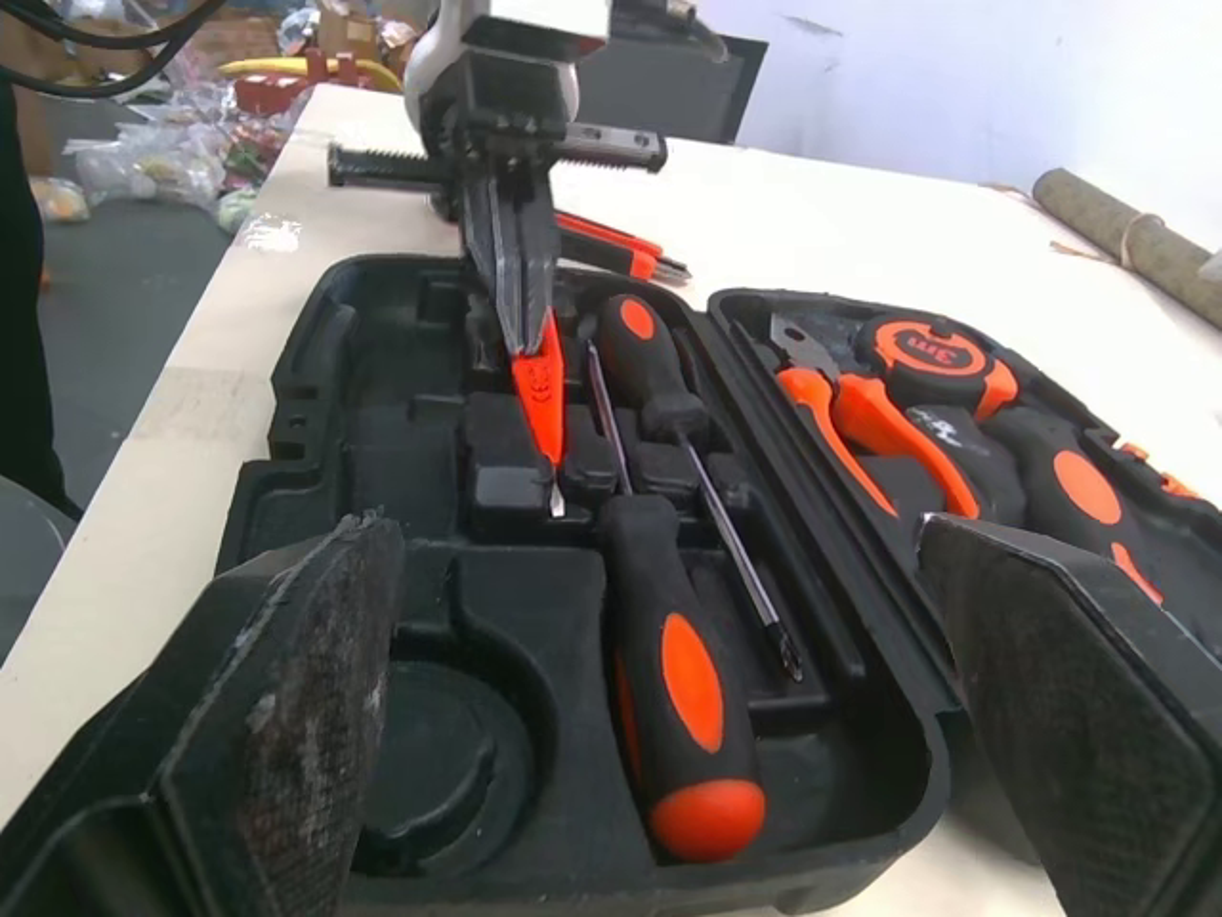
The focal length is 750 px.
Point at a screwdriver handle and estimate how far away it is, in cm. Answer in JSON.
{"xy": [638, 352], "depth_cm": 27.6}
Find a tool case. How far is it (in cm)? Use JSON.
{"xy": [461, 774], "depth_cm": 14.5}
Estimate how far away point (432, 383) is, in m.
0.272
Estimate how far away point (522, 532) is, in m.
0.213
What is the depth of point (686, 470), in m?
0.231
